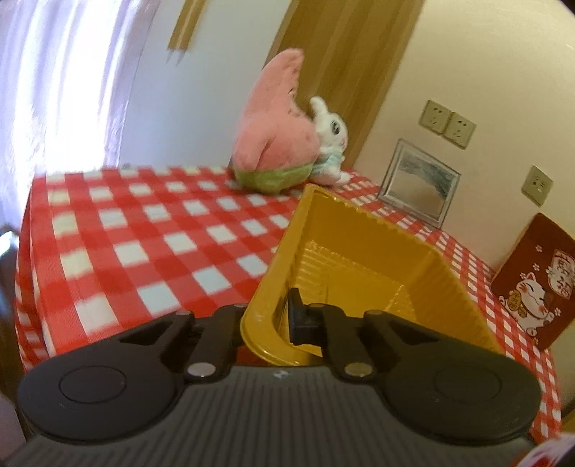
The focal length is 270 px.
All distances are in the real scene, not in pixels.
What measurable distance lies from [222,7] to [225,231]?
1.853ft

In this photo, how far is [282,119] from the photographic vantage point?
1.245 feet

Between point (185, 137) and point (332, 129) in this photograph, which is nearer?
point (332, 129)

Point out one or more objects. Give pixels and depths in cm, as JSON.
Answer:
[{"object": "yellow tray", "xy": [377, 273], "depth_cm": 33.3}]

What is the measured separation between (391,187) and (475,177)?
0.291 m

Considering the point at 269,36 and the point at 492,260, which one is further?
the point at 492,260

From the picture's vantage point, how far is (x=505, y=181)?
0.558 metres

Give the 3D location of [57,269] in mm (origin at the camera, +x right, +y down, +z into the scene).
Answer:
(-182, 35, 161)

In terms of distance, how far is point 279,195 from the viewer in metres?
0.455

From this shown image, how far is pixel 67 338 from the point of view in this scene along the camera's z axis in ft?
0.408

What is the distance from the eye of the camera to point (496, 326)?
348 mm

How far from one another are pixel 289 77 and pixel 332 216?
0.801ft

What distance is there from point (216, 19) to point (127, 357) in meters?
0.703

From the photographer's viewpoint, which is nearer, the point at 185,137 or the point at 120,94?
the point at 185,137

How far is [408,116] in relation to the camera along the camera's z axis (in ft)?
2.384

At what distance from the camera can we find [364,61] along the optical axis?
0.576 metres

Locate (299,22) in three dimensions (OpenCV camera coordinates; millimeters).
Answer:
(35, -376, 386)

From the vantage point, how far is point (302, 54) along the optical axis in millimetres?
382
